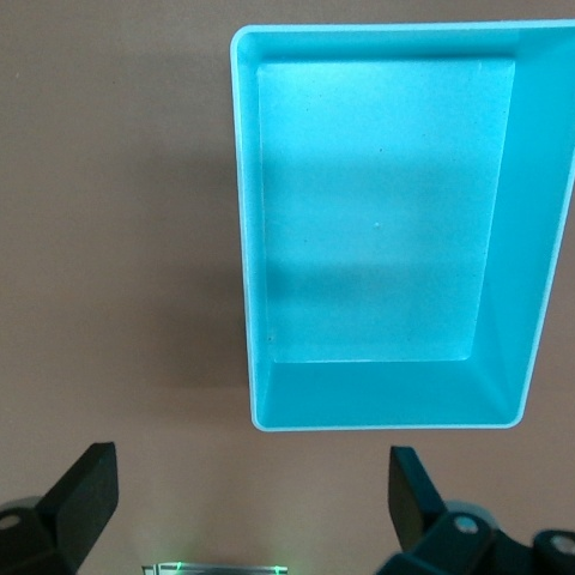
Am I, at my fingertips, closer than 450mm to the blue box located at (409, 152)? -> yes
